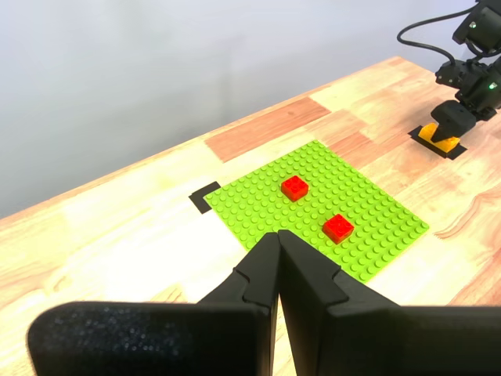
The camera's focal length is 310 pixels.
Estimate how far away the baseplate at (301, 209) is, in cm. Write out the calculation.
True size: about 25.5 cm
Endpoints: (251, 171), (379, 269)
Apparent size = sqrt((379 - 251)^2 + (269 - 171)^2) = 161 px
Distance from the camera = focal length * true size / apparent size = 310 * 25.5 / 161 = 49.1 cm
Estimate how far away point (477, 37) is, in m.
0.492
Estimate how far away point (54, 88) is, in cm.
87.4
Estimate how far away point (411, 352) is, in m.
0.036
